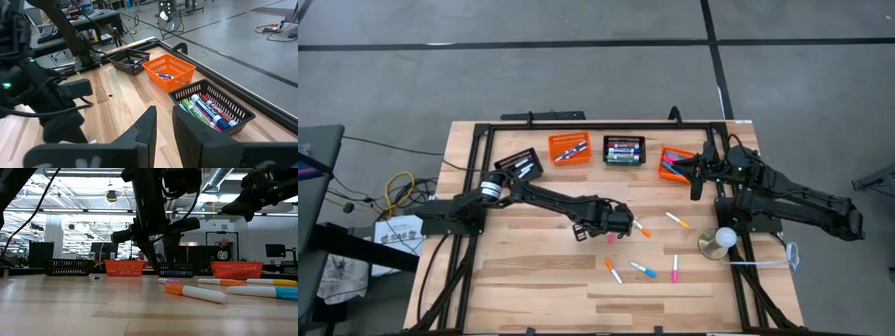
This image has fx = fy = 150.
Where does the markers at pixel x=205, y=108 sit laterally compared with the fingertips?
For the markers at pixel x=205, y=108: 5 inches to the right.

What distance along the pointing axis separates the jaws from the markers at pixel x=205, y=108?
Something like 8 inches.

